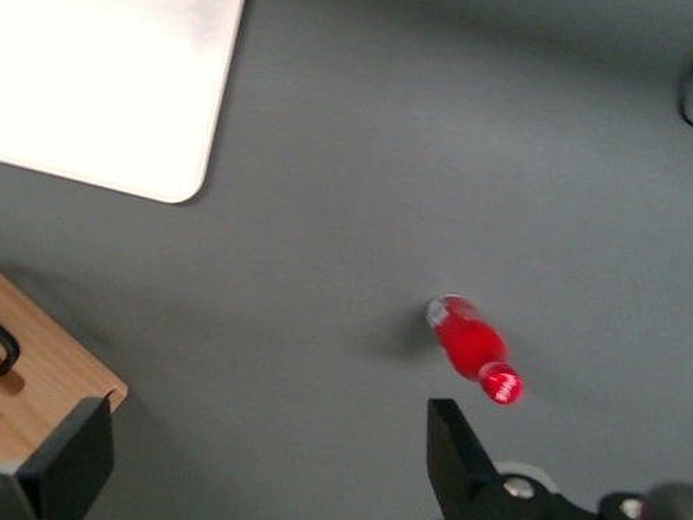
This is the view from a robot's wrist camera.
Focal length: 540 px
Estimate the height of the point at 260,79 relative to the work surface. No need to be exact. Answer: 0 mm
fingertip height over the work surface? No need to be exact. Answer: 437 mm
